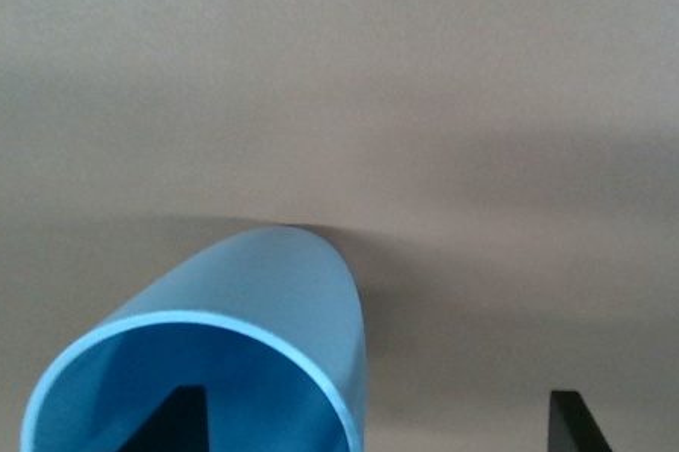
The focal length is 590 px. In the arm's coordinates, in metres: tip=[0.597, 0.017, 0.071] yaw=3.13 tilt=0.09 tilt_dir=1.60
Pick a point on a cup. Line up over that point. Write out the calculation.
Cup: pixel (279, 299)
Where the gripper would land: (392, 301)
Offset right in the image ≈ -0.025 m
Offset up in the image ≈ 0.035 m
Image right, in the arm's axes = (cos(yaw), sin(yaw)) = (cos(3.13), sin(3.13)) = (-1.000, 0.012)
Image up, in the arm's axes = (-sin(yaw), cos(yaw)) = (-0.012, -1.000)
Move = offset right * image right + offset up * image up = -0.025 * (-1.000, 0.012) + 0.035 * (-0.012, -1.000) = (0.025, -0.035) m
New position = tip + move = (0.597, 0.017) + (0.025, -0.035) = (0.622, -0.018) m
Length of the move = sqrt(0.025^2 + (-0.035)^2) = 0.043 m
Lined up before moving (within 0.02 m)? 0.043 >= 0.02, so no
